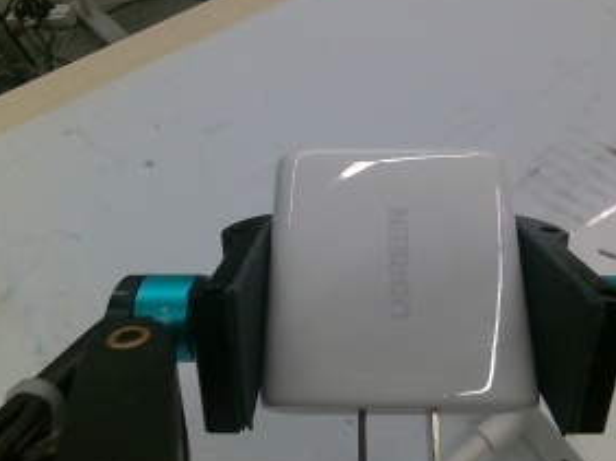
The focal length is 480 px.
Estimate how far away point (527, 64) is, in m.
0.308
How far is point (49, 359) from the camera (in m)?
0.217
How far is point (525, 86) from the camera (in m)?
0.296
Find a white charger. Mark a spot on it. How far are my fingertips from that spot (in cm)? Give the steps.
Where the fingertips would meet: at (388, 278), depth ≈ 11.4 cm
White charger: at (400, 337), depth ≈ 8.5 cm
Ahead = object depth - fingertip depth = 8.5 - 11.4 = -2.9 cm
Right of the fingertips ≈ 0.0 cm
Down from the fingertips ≈ 0.9 cm
Distance = √(ahead² + right² + down²) = √((-2.9)² + 0.0² + 0.9²) = 3.0 cm
